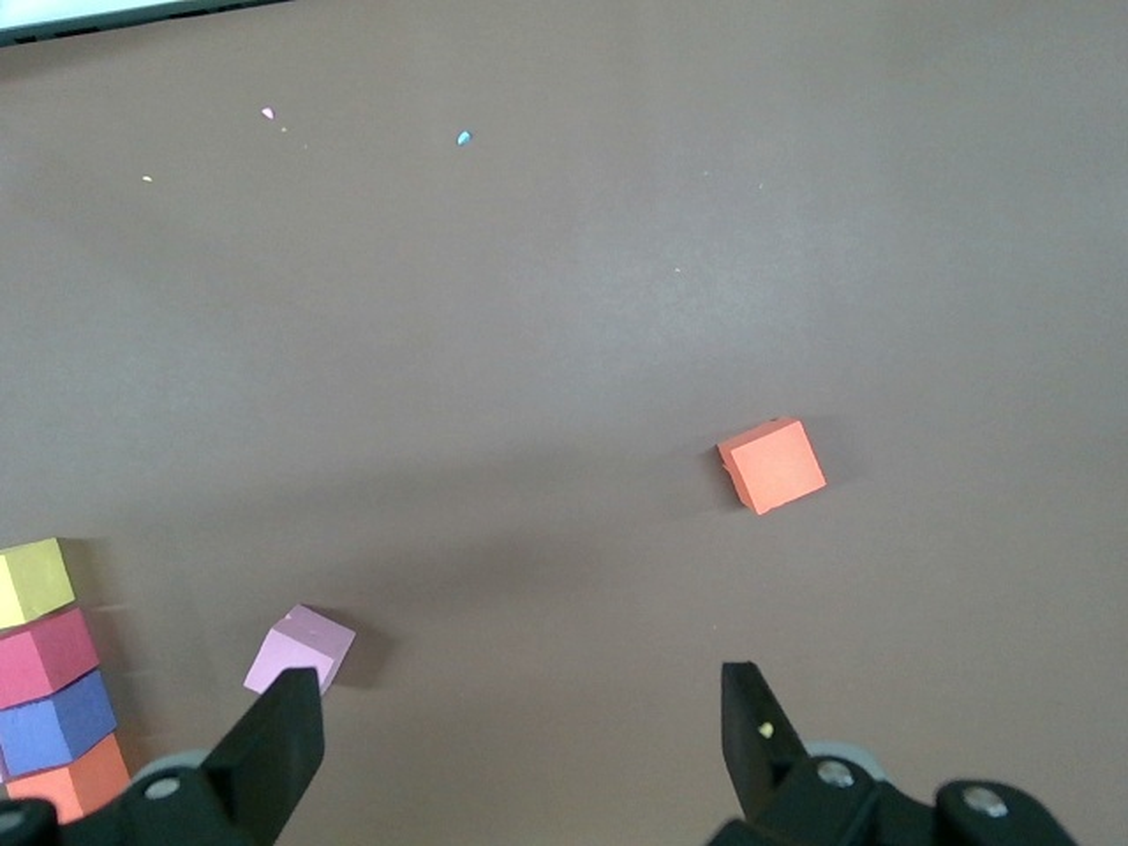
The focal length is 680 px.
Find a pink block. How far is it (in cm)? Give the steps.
Pixel: (304, 638)
Edges: (265, 642), (333, 676)
Size in pixels = √((333 - 265)² + (676 - 642)²) = 76 px
Actual size ≈ 6.5 cm
Depth = focal length · actual size / size in pixels = 680 · 6.5 / 76 = 58.2 cm
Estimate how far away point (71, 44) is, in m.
0.603
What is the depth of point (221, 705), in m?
0.654
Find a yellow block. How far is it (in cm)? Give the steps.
Pixel: (37, 589)
Edges: (22, 547), (38, 615)
Size in pixels = √((38 - 22)² + (615 - 547)²) = 70 px
Actual size ≈ 6.3 cm
Depth = focal length · actual size / size in pixels = 680 · 6.3 / 70 = 61.2 cm
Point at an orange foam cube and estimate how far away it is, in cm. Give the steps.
Pixel: (772, 467)
Edges: (733, 482), (812, 447)
Size in pixels = √((812 - 733)² + (482 - 447)²) = 86 px
Actual size ≈ 7.0 cm
Depth = focal length · actual size / size in pixels = 680 · 7.0 / 86 = 55.3 cm
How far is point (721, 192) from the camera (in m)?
0.595
